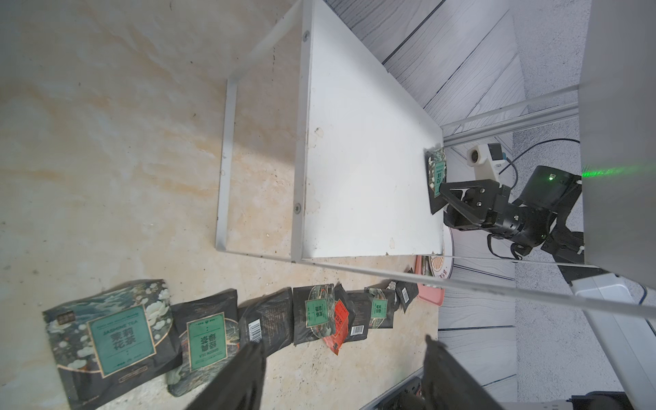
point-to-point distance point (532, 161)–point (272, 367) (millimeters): 878
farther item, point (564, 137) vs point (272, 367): point (564, 137)
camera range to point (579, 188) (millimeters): 336
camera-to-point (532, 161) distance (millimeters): 714
